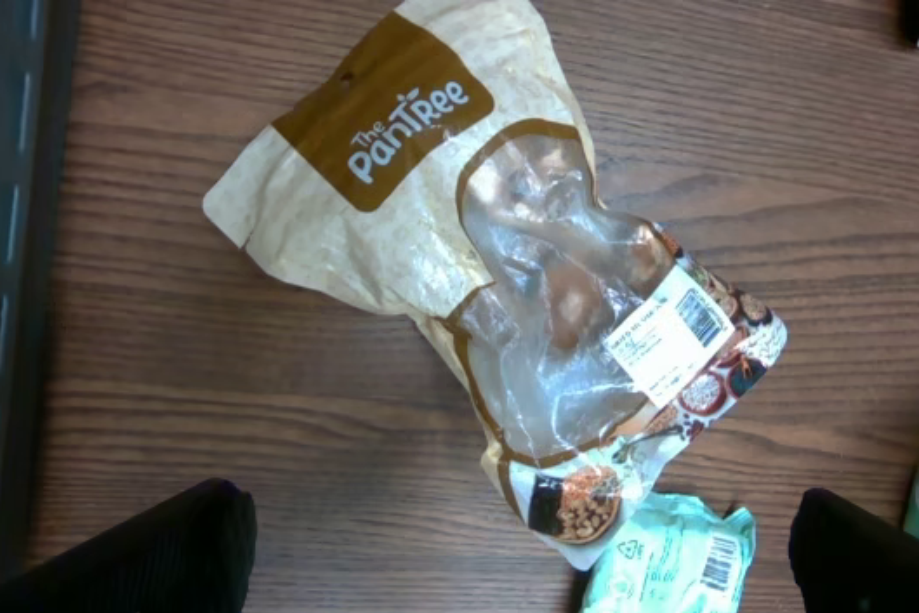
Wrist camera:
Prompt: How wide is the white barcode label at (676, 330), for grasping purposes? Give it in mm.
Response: I'd say 47 mm.

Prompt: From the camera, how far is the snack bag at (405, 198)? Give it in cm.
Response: That's 19.9 cm.

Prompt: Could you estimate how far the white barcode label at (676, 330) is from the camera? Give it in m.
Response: 0.232 m or so.

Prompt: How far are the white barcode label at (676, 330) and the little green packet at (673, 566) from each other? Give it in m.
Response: Looks like 0.112 m.

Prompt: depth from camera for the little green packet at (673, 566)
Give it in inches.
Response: Roughly 10.1 in from the viewpoint.

